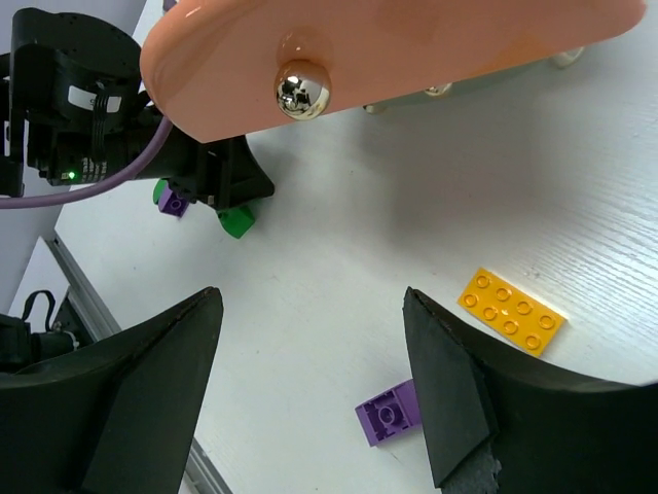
Sorting by position in the frame with the highest in the image listed first, which of the yellow-orange lego seen at x=501, y=306 or the purple lego seen at x=387, y=416 comes first? -> the yellow-orange lego
If we keep only the pixel columns to the left of the yellow-orange lego seen at x=501, y=306's center, is the purple lego seen at x=387, y=416's center kept? -> yes
To guard the purple lego seen at x=387, y=416 against a sideways collision with the yellow-orange lego seen at x=501, y=306, on which side of the purple lego seen at x=387, y=416 should a bumper go, right or left? -> right
